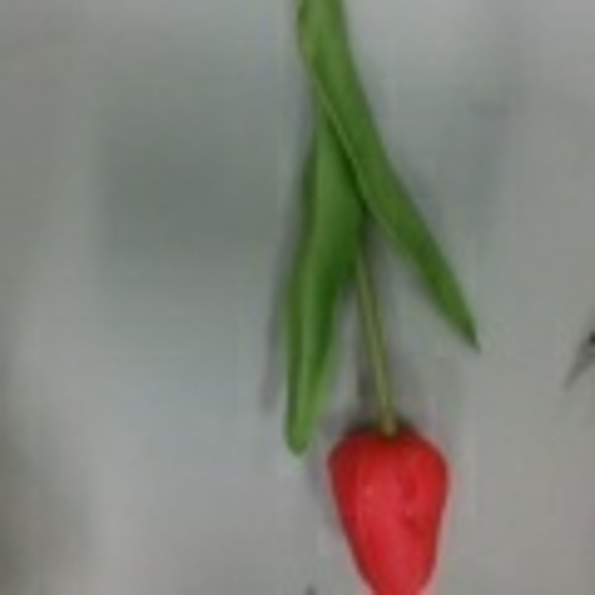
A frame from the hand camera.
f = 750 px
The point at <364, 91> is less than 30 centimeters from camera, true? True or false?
true

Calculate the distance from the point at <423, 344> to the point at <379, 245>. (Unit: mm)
32 millimeters

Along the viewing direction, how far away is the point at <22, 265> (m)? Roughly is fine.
0.21 meters

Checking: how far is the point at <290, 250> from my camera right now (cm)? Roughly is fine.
20 centimeters

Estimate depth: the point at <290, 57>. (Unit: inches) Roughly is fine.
7 inches

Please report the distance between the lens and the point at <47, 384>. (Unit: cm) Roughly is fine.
22 centimeters

